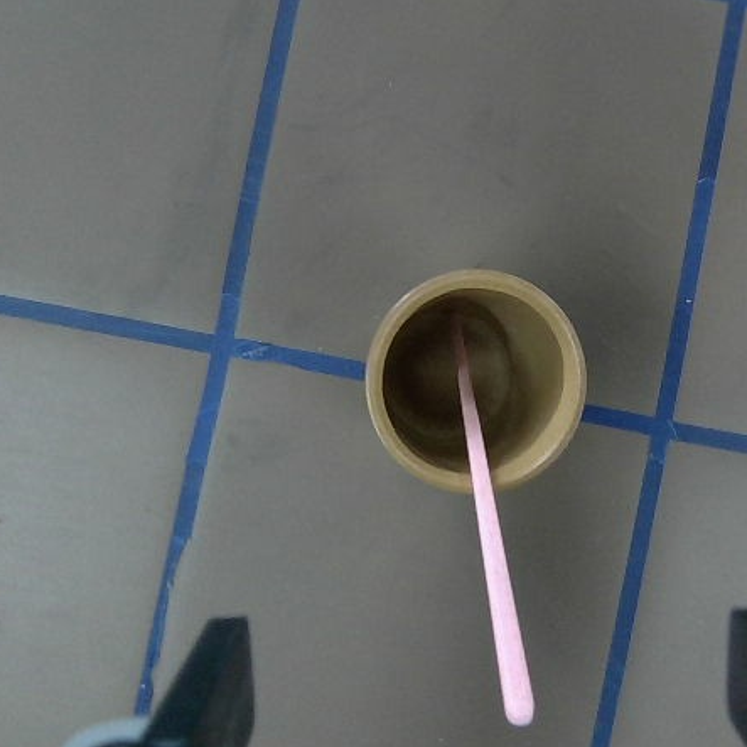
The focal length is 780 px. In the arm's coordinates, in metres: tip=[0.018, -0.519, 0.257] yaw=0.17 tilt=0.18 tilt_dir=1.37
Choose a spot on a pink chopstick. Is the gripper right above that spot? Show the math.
Pink chopstick: at (515, 680)
Spot straight below the gripper: (421, 485)
Error right in the picture ≈ 0.014 m
Error up in the picture ≈ -0.029 m
Picture right, in the arm's axes = (cos(yaw), sin(yaw)) = (cos(0.17), sin(0.17)) = (0.986, 0.169)
Picture up, in the arm's axes = (-sin(yaw), cos(yaw)) = (-0.169, 0.986)
Move = error right · picture right + error up · picture up = 0.014 · (0.986, 0.169) + (-0.029) · (-0.169, 0.986) = (0.019, -0.026) m
Goal = tip + move = (0.018, -0.519) + (0.019, -0.026) = (0.037, -0.545) m
Length of the move = √(0.019² + (-0.026)²) = 0.032 m
Lined up (within 0.02 m)? 0.032 ≥ 0.02, so no
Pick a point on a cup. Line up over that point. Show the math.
Cup: at (526, 356)
Spot straight below the gripper: (421, 485)
Error right in the picture ≈ 0.047 m
Error up in the picture ≈ 0.064 m
Picture right, in the arm's axes = (cos(yaw), sin(yaw)) = (cos(0.17), sin(0.17)) = (0.986, 0.169)
Picture up, in the arm's axes = (-sin(yaw), cos(yaw)) = (-0.169, 0.986)
Move = error right · picture right + error up · picture up = 0.047 · (0.986, 0.169) + 0.064 · (-0.169, 0.986) = (0.036, 0.071) m
Goal = tip + move = (0.018, -0.519) + (0.036, 0.071) = (0.054, -0.448) m
Length of the move = √(0.036² + 0.071²) = 0.080 m
Already lined up (within 0.02 m)? 0.080 ≥ 0.02, so no
